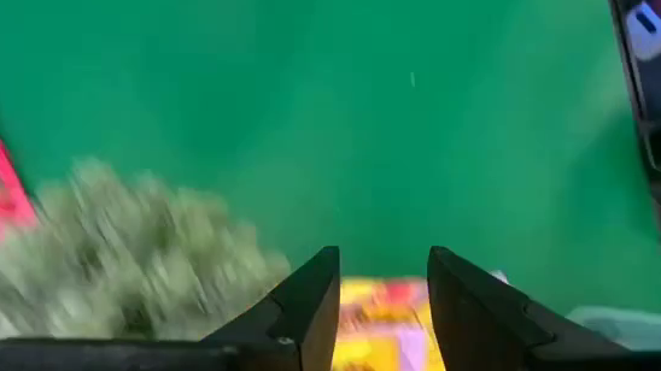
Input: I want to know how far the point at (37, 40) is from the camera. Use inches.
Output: 12.2 inches.
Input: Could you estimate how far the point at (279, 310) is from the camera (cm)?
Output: 6.7 centimeters.
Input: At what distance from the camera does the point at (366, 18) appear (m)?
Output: 0.376 meters.
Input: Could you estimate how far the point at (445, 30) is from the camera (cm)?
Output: 38.7 centimeters.
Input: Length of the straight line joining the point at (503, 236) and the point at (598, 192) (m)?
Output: 0.114 meters.
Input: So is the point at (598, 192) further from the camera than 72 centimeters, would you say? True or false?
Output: False.
